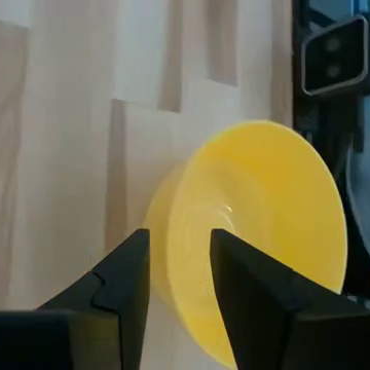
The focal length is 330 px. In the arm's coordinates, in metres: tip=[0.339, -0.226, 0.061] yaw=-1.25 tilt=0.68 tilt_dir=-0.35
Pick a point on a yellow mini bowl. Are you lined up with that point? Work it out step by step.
Yellow mini bowl: pixel (263, 226)
Where the gripper would land if it went straight down: (112, 245)
Error right in the picture ≈ 0.099 m
Error up in the picture ≈ 0.011 m
Picture right, in the arm's axes = (cos(yaw), sin(yaw)) = (cos(-1.25), sin(-1.25)) = (0.315, -0.949)
Picture up, in the arm's axes = (-sin(yaw), cos(yaw)) = (0.949, 0.315)
Move = error right · picture right + error up · picture up = 0.099 · (0.315, -0.949) + 0.011 · (0.949, 0.315) = (0.042, -0.090) m
Target = tip + move = (0.339, -0.226) + (0.042, -0.090) = (0.381, -0.316) m
Length of the move = √(0.042² + (-0.090)²) = 0.099 m
Lined up (within 0.02 m)? 0.099 ≥ 0.02, so no
